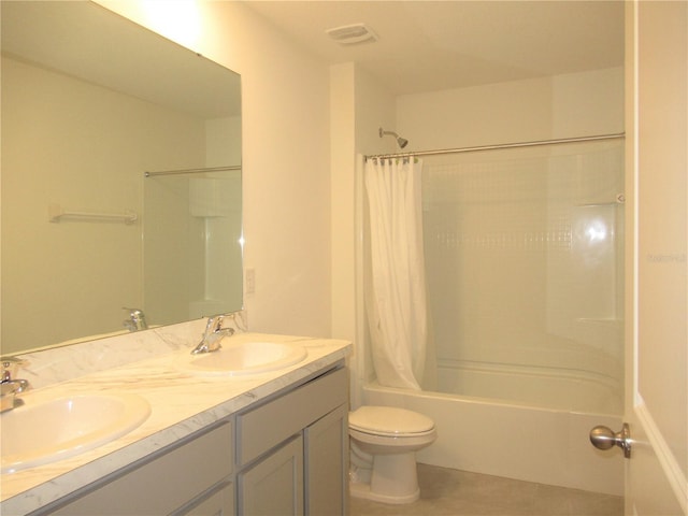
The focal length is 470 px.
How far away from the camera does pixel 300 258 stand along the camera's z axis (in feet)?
8.76

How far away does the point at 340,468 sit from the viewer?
1.78 m

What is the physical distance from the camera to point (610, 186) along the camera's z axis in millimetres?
3072

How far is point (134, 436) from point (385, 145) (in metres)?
2.93

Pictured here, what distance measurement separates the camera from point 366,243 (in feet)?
9.97

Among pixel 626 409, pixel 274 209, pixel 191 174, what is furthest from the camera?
pixel 274 209

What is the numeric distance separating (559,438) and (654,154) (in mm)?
2194

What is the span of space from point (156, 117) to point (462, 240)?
2424mm

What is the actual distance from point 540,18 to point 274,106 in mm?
1442

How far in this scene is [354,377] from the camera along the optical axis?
9.83 ft

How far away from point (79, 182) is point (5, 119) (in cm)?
25

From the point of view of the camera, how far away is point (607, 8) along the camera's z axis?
229 cm

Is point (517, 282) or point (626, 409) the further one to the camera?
point (517, 282)

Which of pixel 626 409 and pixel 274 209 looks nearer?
pixel 626 409

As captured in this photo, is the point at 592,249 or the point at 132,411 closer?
the point at 132,411

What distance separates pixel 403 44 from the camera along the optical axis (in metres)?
2.70

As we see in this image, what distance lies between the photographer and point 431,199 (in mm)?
3615

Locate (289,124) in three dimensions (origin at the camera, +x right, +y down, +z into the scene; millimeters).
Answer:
(-297, -732, 2553)

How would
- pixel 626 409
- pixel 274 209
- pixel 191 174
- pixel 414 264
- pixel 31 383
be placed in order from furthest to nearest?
1. pixel 414 264
2. pixel 274 209
3. pixel 191 174
4. pixel 31 383
5. pixel 626 409

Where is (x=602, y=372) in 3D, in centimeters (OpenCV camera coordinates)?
(169, 75, 305)

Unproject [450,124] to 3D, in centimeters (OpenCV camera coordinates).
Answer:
(83, -104, 362)

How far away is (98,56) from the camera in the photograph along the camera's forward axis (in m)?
1.53

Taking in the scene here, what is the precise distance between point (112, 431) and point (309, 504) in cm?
86
